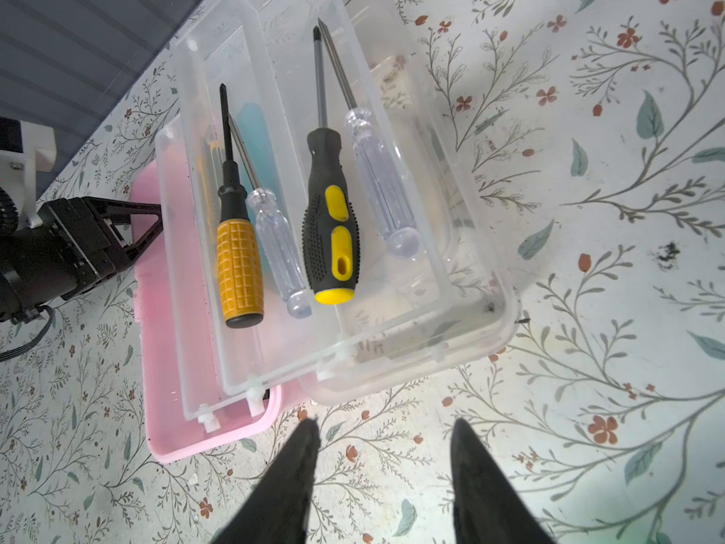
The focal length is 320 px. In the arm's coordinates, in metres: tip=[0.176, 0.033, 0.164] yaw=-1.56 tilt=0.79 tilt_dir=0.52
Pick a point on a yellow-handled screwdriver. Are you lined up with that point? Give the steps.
Yellow-handled screwdriver: pixel (237, 244)
Where the gripper would land if it went straight down: (476, 371)
Offset right in the image ~ -0.098 m
Offset up in the image ~ 0.071 m
Image right, in the arm's axes = (cos(yaw), sin(yaw)) = (cos(-1.56), sin(-1.56)) = (0.011, -1.000)
Image up, in the arm's axes = (-sin(yaw), cos(yaw)) = (1.000, 0.011)
Move = offset right * image right + offset up * image up = -0.098 * (0.011, -1.000) + 0.071 * (1.000, 0.011) = (0.070, 0.099) m
Goal = tip + move = (0.176, 0.033) + (0.070, 0.099) = (0.246, 0.132) m
Length of the move = sqrt(0.070**2 + 0.099**2) = 0.121 m
Lined up (within 0.02 m)? 0.121 >= 0.02, so no
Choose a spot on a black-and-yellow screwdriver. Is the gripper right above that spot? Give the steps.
Black-and-yellow screwdriver: pixel (329, 224)
Where the gripper would land if it went straight down: (476, 371)
Offset right in the image ~ -0.036 m
Offset up in the image ~ 0.072 m
Image right, in the arm's axes = (cos(yaw), sin(yaw)) = (cos(-1.56), sin(-1.56)) = (0.011, -1.000)
Image up, in the arm's axes = (-sin(yaw), cos(yaw)) = (1.000, 0.011)
Move = offset right * image right + offset up * image up = -0.036 * (0.011, -1.000) + 0.072 * (1.000, 0.011) = (0.072, 0.037) m
Goal = tip + move = (0.176, 0.033) + (0.072, 0.037) = (0.248, 0.070) m
Length of the move = sqrt(0.072**2 + 0.037**2) = 0.081 m
Lined up (within 0.02 m)? 0.081 >= 0.02, so no
